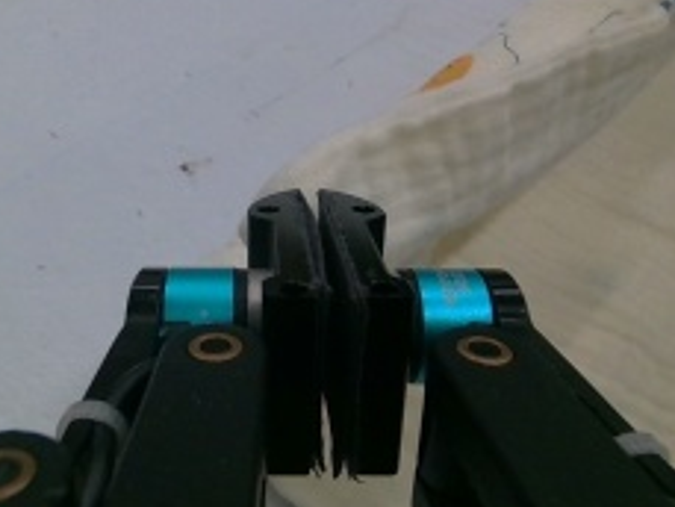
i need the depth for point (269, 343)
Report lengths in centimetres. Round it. 8 cm
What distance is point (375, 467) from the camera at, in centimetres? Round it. 9 cm
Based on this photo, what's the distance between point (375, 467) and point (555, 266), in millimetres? 162 mm
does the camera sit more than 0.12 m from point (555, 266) yes
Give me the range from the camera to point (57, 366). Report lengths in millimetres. 183 mm
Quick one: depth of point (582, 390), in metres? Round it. 0.08 m
